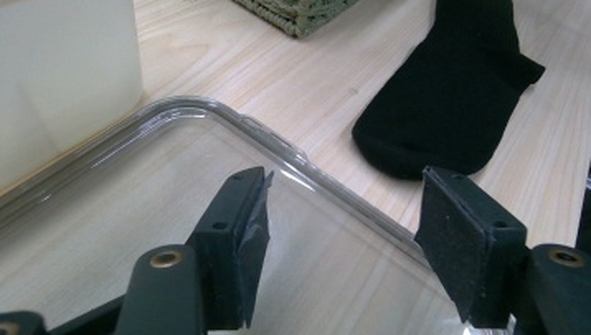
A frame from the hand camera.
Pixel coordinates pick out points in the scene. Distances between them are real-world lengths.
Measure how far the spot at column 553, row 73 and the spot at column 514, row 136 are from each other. I get 10.3cm.
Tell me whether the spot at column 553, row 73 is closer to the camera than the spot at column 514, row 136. no
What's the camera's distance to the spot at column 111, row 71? Maybe 15.4cm.
